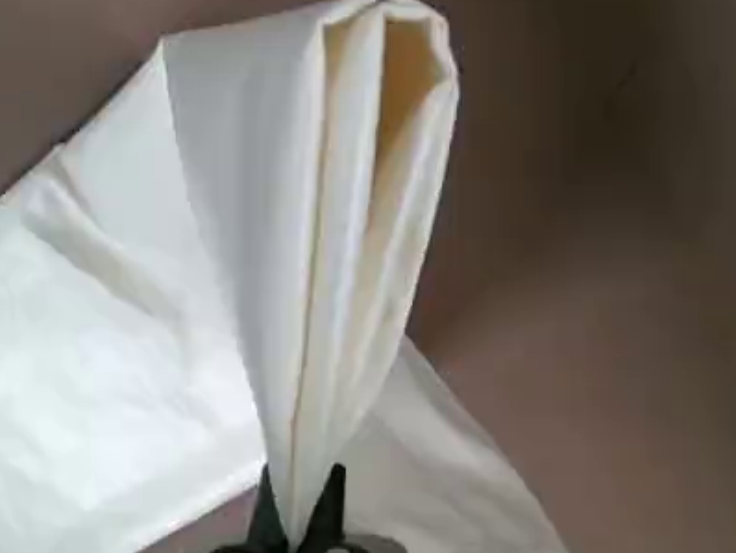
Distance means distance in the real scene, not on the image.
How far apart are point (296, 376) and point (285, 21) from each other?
0.247 feet

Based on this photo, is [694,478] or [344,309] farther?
[694,478]

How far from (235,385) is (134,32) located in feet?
0.72

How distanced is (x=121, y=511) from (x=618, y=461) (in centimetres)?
33.6

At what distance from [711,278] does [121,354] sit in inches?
13.93

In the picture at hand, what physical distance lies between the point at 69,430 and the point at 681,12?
44.1 cm

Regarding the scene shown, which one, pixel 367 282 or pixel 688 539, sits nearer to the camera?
pixel 367 282

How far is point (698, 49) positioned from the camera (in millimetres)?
356

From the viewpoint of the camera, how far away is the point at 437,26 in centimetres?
14.4

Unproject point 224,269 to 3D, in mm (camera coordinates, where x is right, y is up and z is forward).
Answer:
(-31, 2, 154)

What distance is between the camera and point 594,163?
38.3 centimetres

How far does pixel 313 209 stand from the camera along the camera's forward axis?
133 mm

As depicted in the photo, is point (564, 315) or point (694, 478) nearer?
point (564, 315)

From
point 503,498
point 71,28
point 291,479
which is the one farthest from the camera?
point 503,498

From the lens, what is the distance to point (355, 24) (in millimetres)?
136

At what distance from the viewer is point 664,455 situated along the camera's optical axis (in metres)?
0.46

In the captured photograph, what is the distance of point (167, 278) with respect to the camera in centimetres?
42.6

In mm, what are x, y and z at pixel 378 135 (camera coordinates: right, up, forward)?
(2, 29, 146)

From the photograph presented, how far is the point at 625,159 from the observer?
381mm

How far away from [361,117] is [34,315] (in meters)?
0.37

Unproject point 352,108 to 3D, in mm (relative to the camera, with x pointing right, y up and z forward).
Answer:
(-3, 32, 134)

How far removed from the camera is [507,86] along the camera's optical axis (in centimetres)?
36.9

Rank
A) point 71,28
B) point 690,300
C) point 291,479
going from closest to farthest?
point 291,479
point 71,28
point 690,300
